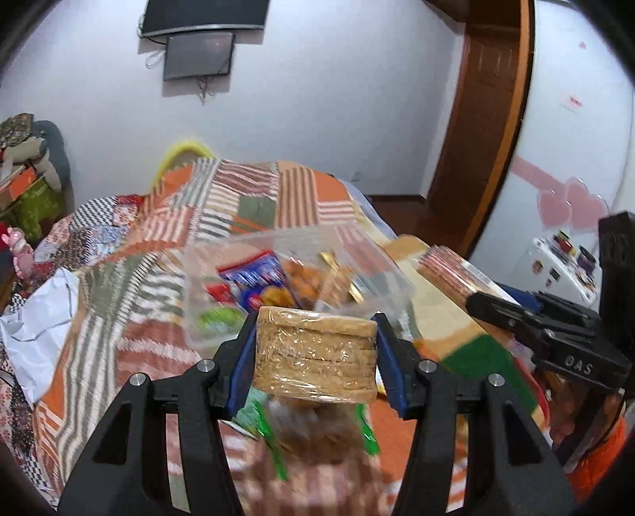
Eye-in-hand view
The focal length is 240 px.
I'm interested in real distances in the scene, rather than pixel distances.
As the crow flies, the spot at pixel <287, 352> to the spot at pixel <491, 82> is 2329 millimeters.
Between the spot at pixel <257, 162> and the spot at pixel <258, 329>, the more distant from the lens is the spot at pixel <257, 162>.
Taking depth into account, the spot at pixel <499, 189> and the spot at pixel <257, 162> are 1495 millimeters apart.
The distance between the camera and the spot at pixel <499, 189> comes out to 1020 millimeters.
